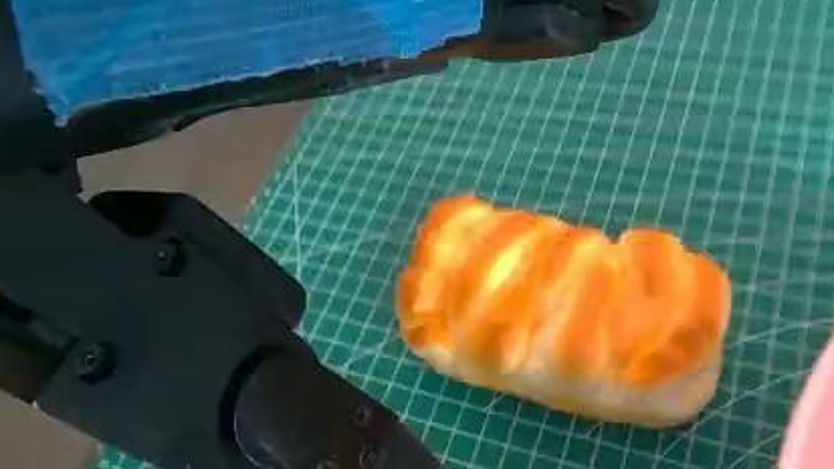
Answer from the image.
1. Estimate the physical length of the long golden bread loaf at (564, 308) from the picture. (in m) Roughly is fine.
That's around 0.11 m.
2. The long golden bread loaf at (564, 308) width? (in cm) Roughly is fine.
Probably around 6 cm.
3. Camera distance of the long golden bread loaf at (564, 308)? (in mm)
Somewhere near 244 mm.
